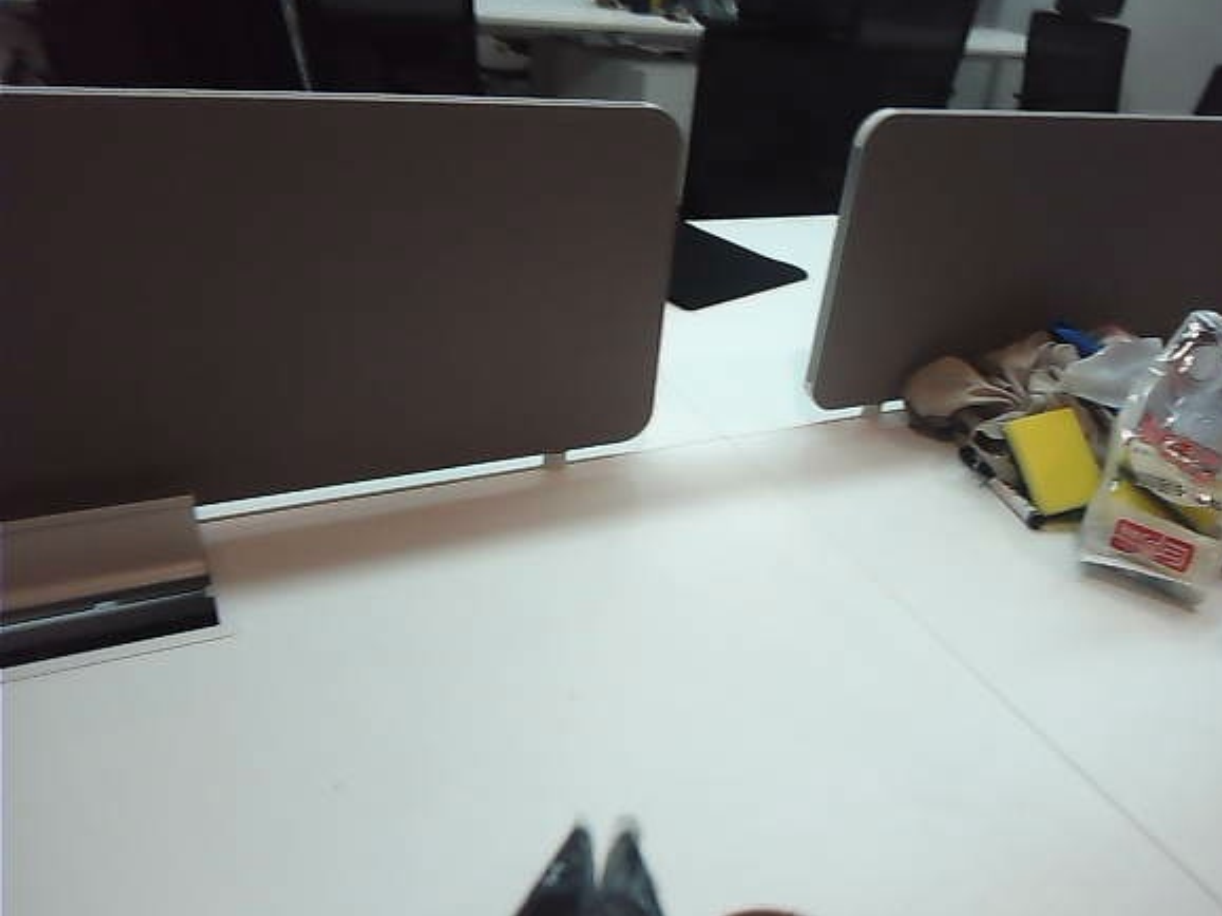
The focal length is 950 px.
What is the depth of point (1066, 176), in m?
1.03
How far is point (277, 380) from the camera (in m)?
0.76
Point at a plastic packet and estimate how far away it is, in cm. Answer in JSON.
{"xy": [1174, 471], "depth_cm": 89.2}
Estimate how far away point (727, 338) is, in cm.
129.0
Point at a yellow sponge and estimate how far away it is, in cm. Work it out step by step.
Location: (1047, 444)
Endpoints: (1037, 413), (1074, 508)
Size in the image = √((1074 − 1037)² + (508 − 413)²) = 102 px
Actual size ≈ 10.3 cm
Distance = focal length × actual size / size in the image = 950 × 10.3 / 102 = 95.9 cm
